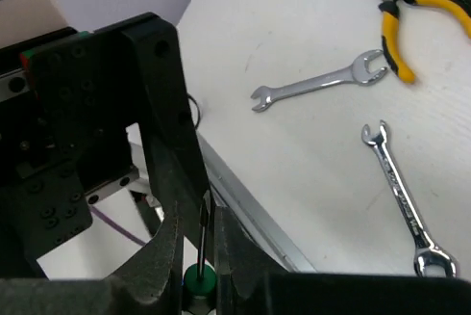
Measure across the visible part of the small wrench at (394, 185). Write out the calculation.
Physical size ≈ 13.2 cm
Endpoints: (364, 125), (434, 265)
Size in the image = sqrt((434 - 364)^2 + (265 - 125)^2) = 157 px
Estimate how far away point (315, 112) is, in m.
0.402
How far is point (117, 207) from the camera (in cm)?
67.2
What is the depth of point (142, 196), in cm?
60.8
